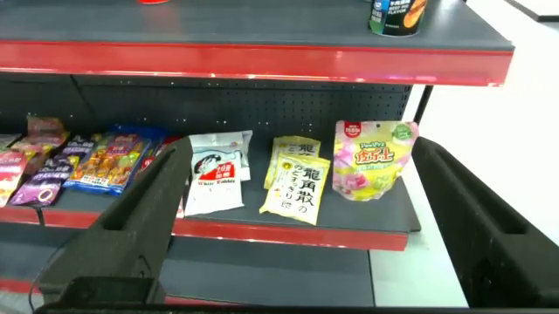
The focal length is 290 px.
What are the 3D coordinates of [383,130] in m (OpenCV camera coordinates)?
(0.208, -0.058, 0.588)

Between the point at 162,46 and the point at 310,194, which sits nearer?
the point at 162,46

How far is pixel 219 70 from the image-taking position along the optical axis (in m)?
0.357

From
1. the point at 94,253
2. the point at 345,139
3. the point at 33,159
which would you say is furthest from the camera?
the point at 33,159

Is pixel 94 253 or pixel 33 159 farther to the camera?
pixel 33 159

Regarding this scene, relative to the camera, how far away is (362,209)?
2.242 feet

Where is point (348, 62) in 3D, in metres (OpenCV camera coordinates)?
(0.081, -0.115, 0.342)

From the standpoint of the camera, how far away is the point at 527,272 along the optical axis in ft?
0.215

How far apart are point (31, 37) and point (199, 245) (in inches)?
33.18

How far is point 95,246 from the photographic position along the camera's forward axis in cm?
7.2

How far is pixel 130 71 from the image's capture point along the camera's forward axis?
14.65 inches

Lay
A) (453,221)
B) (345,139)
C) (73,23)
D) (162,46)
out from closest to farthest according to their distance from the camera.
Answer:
(453,221)
(162,46)
(73,23)
(345,139)

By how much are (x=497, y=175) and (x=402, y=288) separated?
905 mm

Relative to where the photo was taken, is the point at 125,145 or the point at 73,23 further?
the point at 125,145

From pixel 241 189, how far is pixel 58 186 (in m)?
0.470

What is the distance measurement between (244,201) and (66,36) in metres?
0.457

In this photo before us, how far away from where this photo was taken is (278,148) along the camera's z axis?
800 millimetres

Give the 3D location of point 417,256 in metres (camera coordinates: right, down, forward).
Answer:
(0.555, 0.397, 1.171)

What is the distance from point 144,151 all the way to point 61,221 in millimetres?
255

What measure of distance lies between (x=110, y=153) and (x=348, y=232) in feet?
2.146

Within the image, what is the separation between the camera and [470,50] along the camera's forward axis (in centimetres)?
33.0

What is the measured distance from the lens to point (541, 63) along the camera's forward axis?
85.31 inches

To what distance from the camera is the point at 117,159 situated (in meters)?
0.766
